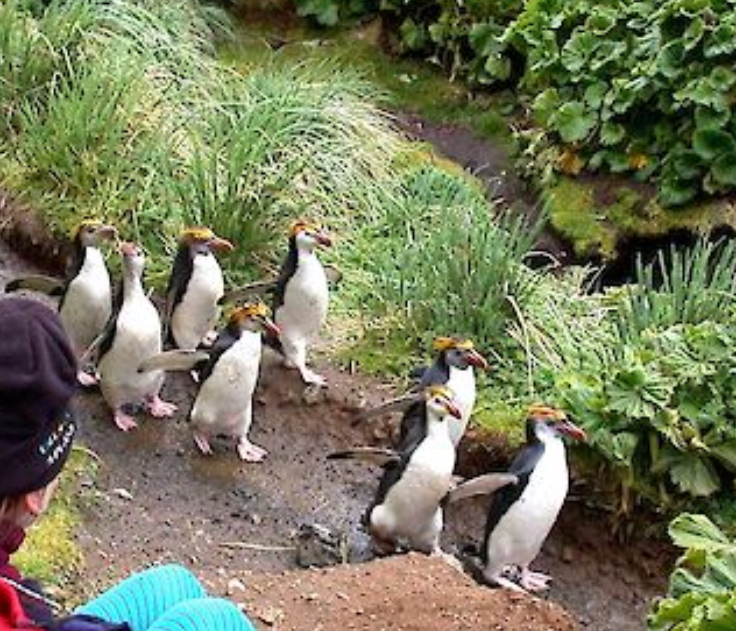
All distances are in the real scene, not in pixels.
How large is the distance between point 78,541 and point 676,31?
4815 millimetres

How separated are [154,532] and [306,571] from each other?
36.9 inches

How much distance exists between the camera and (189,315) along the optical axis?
7513 millimetres

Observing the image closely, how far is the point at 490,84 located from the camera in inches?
423

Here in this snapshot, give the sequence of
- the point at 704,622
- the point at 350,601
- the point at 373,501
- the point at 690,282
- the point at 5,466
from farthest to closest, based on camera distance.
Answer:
the point at 690,282 → the point at 373,501 → the point at 350,601 → the point at 704,622 → the point at 5,466

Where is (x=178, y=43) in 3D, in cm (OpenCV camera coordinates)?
(-111, -160, 1012)

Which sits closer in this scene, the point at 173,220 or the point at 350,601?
the point at 350,601

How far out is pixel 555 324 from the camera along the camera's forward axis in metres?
7.92

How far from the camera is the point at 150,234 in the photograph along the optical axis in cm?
838

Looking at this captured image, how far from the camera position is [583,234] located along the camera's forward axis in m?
9.31

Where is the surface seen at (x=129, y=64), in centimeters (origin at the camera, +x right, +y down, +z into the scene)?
(-129, -136, 930)

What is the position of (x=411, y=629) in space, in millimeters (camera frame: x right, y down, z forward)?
(127, 923, 5039)

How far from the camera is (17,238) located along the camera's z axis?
338 inches

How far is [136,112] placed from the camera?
8952mm

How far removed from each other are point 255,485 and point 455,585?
6.13ft

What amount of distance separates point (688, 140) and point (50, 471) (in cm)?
718

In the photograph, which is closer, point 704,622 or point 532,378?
point 704,622

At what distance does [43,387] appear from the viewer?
95.7 inches

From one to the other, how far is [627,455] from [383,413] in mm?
1160

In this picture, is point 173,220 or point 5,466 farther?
point 173,220

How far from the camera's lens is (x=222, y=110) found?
911cm

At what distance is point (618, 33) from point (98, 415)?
393cm

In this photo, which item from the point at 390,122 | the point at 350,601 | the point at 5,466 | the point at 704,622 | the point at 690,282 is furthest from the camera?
the point at 390,122
